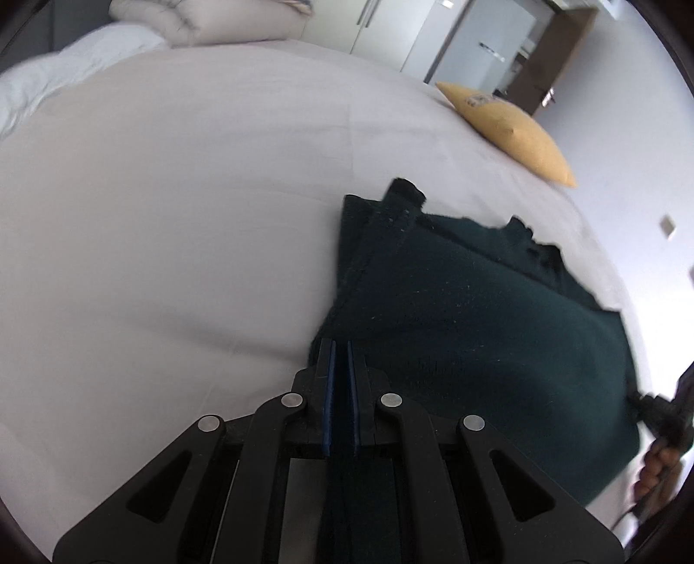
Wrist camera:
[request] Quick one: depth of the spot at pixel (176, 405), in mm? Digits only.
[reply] 90
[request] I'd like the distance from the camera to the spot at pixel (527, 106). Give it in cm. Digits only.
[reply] 146.8
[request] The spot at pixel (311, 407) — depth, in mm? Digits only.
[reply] 76
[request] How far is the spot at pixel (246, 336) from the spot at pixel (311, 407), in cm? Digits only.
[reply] 5.6
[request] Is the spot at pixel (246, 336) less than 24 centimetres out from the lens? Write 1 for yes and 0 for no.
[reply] 1
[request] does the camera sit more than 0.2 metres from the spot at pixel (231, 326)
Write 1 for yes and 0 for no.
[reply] 0
